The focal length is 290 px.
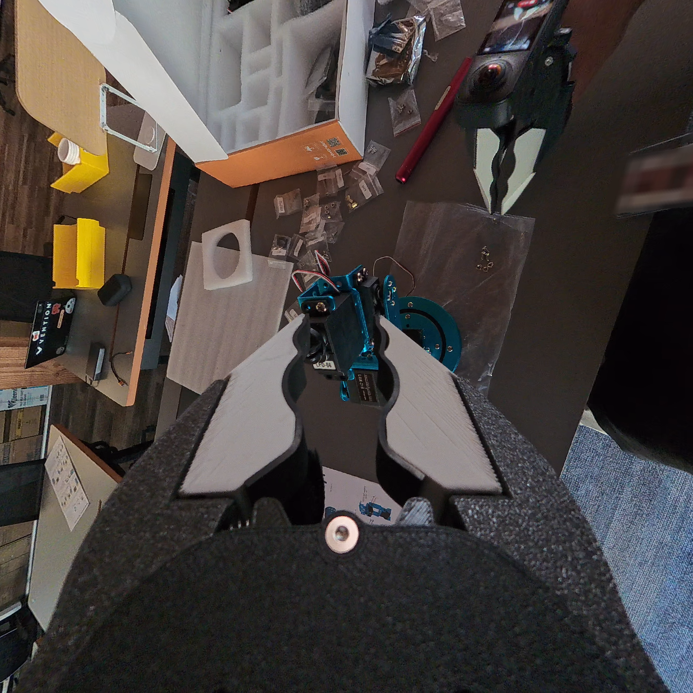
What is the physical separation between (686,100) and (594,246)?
160mm

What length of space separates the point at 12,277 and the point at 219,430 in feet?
9.573

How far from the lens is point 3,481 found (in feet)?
5.669

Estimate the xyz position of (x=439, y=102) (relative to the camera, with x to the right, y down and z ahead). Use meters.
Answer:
(0.125, -0.329, 0.392)

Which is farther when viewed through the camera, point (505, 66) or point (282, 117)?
point (282, 117)

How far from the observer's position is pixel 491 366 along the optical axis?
0.384 m

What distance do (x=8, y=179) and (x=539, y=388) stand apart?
619.4cm

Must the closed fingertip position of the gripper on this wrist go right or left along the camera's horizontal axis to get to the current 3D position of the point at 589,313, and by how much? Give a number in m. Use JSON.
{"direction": "right", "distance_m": 0.284}

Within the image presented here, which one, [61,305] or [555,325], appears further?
[61,305]

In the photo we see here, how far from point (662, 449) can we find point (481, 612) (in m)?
0.417

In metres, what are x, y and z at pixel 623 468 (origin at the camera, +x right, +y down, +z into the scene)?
(1.088, 0.479, 1.143)

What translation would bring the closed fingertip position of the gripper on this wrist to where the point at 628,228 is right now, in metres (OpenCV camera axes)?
(0.315, -0.117, 0.171)

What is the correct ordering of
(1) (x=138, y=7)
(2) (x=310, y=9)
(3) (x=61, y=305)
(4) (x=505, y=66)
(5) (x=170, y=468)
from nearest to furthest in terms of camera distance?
(5) (x=170, y=468)
(4) (x=505, y=66)
(1) (x=138, y=7)
(2) (x=310, y=9)
(3) (x=61, y=305)

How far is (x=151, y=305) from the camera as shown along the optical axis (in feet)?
4.118

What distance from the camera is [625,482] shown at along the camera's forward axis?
44.91 inches

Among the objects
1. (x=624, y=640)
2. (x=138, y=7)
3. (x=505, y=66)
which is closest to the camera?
(x=624, y=640)

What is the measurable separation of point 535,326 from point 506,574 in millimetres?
384

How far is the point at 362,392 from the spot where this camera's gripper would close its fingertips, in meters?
0.103

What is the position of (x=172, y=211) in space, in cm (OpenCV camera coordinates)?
(-70.7, -55.0, 118.3)

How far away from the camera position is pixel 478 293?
1.280 feet

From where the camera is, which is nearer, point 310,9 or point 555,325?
point 555,325

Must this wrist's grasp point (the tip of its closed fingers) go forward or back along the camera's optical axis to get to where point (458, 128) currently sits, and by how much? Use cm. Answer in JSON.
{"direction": "forward", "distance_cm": 24.6}

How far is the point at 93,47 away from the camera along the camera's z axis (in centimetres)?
29.7

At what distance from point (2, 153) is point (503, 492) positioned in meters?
6.562

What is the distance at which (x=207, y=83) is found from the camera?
51.0 centimetres

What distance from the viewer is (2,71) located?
359.4 centimetres

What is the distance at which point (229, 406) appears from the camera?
0.083 m
